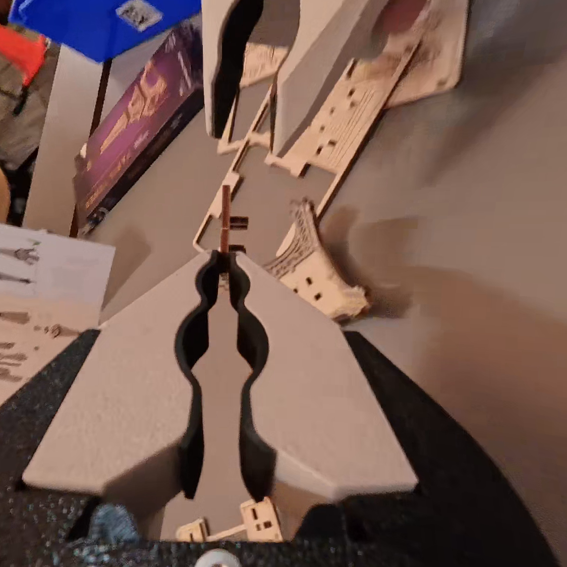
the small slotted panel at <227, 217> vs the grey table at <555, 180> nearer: small slotted panel
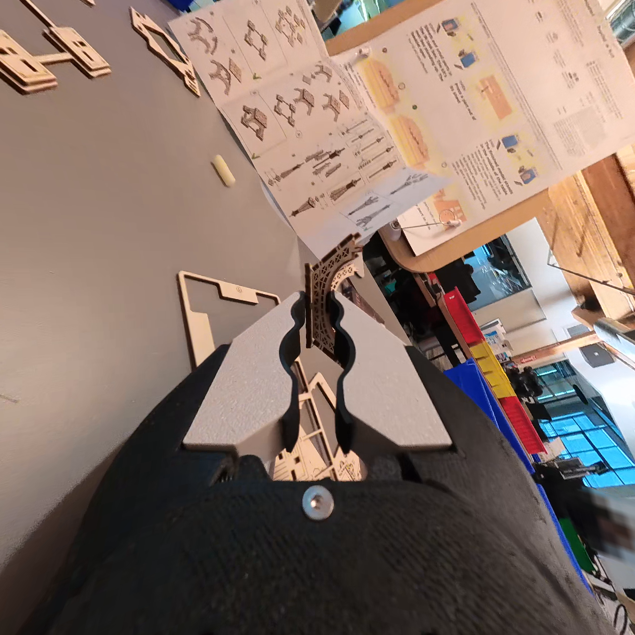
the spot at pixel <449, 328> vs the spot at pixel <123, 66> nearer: spot at pixel <123, 66>
